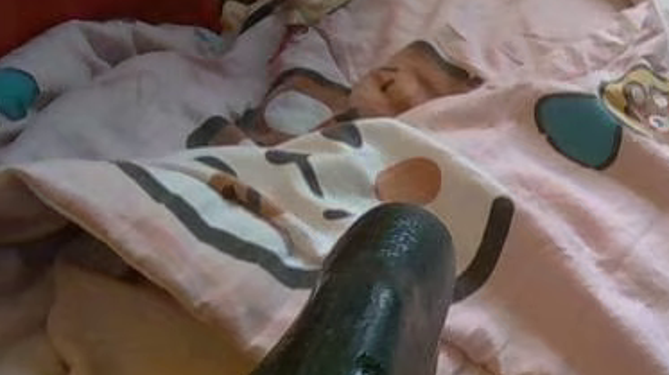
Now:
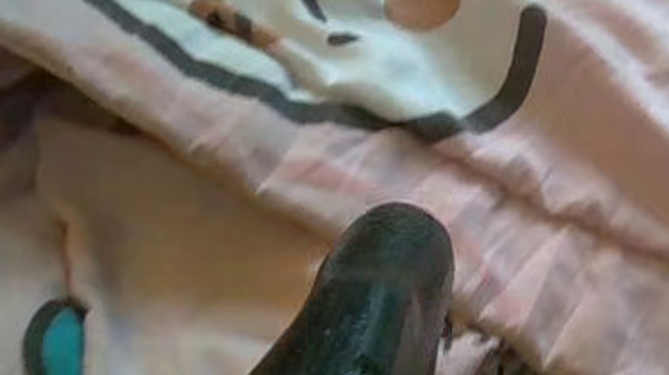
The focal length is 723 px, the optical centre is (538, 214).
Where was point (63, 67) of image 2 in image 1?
[98, 227]
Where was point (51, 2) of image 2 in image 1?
[97, 173]
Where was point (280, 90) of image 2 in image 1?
[278, 257]
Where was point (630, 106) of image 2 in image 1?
[581, 289]
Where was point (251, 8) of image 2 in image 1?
[261, 183]
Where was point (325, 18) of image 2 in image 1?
[323, 195]
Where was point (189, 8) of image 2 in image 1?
[209, 181]
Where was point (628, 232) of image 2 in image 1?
out of view
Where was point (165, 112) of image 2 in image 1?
[179, 271]
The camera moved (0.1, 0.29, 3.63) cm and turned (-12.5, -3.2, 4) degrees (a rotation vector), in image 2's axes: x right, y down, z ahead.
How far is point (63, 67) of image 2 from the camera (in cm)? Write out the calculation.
In image 1: (98, 227)
Lens distortion: small
Corrected for the turn = (98, 227) rotated by (12.5, 3.2, -4) degrees = (142, 99)
Disparity in x = 142 − 63 = 79 px
Pixels from centre = 142 − 538 = -396 px
Depth = (focal length × move right − pixels from centre × move ahead) / disparity = (723 × 0.1 − (-396) × 3.63) / 79 = (72.3 − (-1437.48)) / 79 = 1509.78 / 79 = 19.1 cm
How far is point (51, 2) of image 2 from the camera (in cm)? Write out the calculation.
In image 1: (97, 173)
Lens distortion: small
Corrected for the turn = (97, 173) rotated by (12.5, 3.2, -4) degrees = (131, 44)
Disparity in x = 131 − 51 = 80 px
Pixels from centre = 131 − 538 = -407 px
Depth = (focal length × move right − pixels from centre × move ahead) / disparity = (723 × 0.1 − (-407) × 3.63) / 80 = (72.3 − (-1477.41)) / 80 = 1549.71 / 80 = 19.4 cm
